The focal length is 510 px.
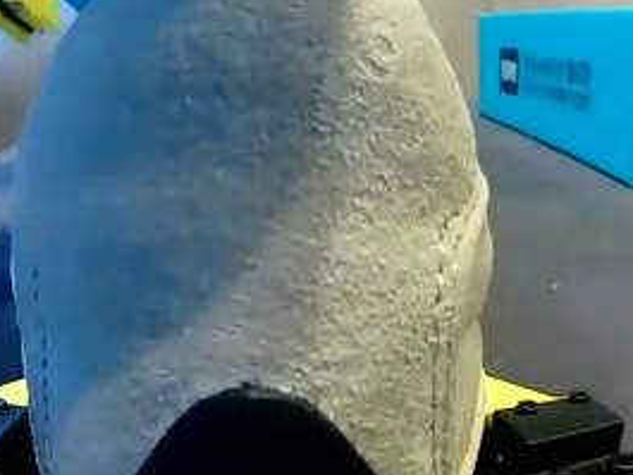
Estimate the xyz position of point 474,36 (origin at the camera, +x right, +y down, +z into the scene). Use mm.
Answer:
(613, -741, 1732)

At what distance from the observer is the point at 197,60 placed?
60 millimetres

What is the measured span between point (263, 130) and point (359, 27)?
20 millimetres

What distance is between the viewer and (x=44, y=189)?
0.205ft

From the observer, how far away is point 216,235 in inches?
2.38

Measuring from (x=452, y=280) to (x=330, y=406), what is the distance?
0.079 ft

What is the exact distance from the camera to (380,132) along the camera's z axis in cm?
6.4

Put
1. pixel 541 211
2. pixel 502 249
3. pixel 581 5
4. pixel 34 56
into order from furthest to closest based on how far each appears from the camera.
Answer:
pixel 34 56
pixel 581 5
pixel 541 211
pixel 502 249

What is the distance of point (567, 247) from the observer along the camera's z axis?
26.2 centimetres

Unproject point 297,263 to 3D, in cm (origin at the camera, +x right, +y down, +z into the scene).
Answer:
(-0.2, 0.3, 6.1)

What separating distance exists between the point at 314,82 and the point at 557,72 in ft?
1.564

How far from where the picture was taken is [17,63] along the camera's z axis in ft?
5.715

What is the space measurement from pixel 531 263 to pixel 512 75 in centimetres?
38.9

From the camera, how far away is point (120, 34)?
61 mm

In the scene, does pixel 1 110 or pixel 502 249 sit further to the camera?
pixel 1 110

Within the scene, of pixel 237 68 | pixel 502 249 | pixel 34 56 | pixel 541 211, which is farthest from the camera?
pixel 34 56

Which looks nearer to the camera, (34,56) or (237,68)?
(237,68)

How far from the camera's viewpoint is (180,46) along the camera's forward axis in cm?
6.0

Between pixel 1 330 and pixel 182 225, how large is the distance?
0.183m

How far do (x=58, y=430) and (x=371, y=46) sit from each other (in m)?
0.069

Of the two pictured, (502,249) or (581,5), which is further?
(581,5)

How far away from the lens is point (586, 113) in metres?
0.407

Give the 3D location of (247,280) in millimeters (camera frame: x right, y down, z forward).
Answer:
(-8, 5, 60)
